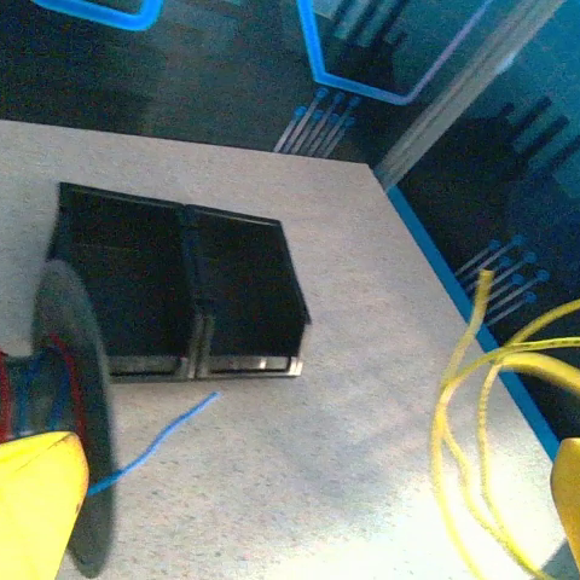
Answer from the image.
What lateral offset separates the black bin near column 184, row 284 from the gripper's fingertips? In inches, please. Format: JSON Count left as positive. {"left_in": 5.0}
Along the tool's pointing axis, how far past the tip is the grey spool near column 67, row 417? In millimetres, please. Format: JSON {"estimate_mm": 131}
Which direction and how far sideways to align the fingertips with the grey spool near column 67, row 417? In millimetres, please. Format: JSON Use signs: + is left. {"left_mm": 141}
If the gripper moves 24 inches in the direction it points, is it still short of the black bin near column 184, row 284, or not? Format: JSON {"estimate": false}
